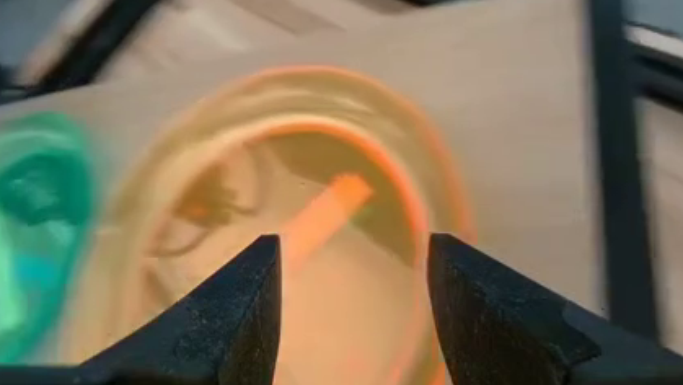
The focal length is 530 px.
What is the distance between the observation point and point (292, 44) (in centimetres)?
24.8

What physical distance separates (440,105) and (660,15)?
1482 mm

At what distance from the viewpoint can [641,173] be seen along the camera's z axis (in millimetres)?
137

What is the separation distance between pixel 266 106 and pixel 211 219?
0.05 metres

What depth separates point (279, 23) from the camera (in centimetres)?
46.4

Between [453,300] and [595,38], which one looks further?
[595,38]

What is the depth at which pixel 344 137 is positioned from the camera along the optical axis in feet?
0.69

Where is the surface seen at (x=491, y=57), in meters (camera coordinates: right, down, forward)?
(0.055, -0.050, 0.196)

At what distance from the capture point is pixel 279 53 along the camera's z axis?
25.0 cm

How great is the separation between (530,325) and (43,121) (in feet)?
1.01

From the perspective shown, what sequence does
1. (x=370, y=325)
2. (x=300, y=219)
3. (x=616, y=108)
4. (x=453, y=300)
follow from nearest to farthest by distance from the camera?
(x=453, y=300) → (x=616, y=108) → (x=370, y=325) → (x=300, y=219)

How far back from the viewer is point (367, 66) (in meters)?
0.22

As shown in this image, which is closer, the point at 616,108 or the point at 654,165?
the point at 616,108

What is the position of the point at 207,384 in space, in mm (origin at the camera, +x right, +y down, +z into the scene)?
(-14, 20, 56)

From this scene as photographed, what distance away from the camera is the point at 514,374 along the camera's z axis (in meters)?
0.07

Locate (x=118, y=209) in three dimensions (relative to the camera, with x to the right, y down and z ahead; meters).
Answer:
(-0.101, 0.008, 0.233)

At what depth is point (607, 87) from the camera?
147 mm

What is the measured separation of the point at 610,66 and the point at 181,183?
6.86 inches

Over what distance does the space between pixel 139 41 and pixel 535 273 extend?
0.53 meters

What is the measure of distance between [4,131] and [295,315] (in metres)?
0.24

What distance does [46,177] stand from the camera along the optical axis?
28.7cm

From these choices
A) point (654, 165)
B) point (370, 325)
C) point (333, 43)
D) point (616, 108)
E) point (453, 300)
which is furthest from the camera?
point (654, 165)
